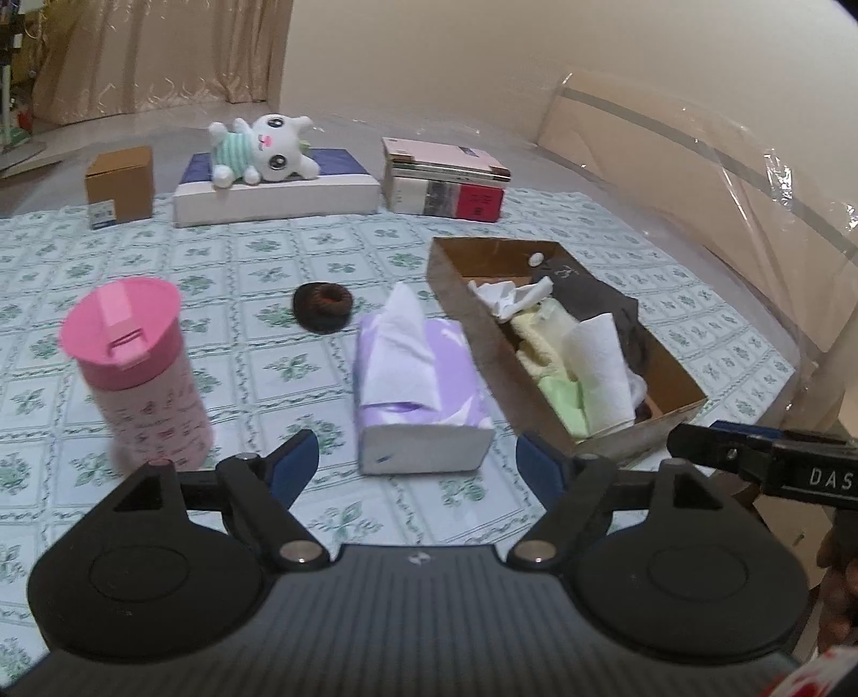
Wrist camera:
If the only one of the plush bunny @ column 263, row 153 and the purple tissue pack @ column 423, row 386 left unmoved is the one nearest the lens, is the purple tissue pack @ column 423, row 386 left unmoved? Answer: Yes.
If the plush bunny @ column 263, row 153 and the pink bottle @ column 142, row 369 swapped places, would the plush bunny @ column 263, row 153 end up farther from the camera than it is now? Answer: No.
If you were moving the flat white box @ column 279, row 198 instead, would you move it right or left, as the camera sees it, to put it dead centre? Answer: Right.
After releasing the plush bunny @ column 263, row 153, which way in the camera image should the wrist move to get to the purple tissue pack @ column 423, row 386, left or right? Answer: Right.
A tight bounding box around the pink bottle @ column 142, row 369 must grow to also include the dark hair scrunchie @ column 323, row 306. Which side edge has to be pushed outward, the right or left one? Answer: Right.
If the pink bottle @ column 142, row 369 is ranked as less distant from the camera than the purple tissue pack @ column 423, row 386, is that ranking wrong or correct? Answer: Correct.
